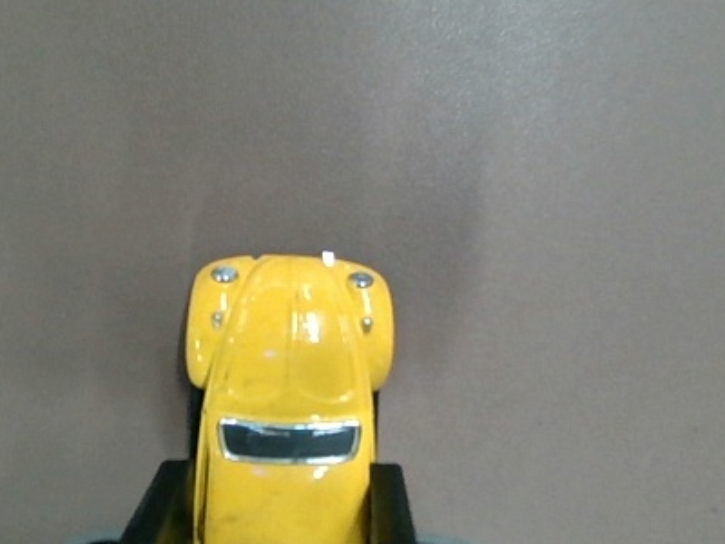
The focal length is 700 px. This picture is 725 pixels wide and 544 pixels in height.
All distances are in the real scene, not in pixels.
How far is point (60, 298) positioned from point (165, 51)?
6.6cm

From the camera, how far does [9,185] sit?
168 millimetres

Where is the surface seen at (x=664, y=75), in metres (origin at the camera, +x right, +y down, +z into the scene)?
(0.077, -0.050, 0.180)

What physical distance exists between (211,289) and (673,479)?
0.424ft

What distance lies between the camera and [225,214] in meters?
0.173

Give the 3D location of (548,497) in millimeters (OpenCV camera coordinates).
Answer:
(48, 58, 184)

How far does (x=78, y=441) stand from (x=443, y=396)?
0.092m

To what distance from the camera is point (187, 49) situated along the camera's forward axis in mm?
169

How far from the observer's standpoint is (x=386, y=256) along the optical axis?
177mm

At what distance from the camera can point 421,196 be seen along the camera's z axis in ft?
0.580

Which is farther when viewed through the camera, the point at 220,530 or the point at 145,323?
the point at 145,323

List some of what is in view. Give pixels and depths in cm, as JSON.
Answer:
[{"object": "yellow beetle car", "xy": [281, 434], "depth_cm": 13.8}]

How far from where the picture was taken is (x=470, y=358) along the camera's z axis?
0.180 m

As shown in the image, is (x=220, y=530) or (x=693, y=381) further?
(x=693, y=381)

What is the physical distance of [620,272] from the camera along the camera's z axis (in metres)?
0.183

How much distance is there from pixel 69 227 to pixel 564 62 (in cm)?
13.1

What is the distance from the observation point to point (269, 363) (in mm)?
141
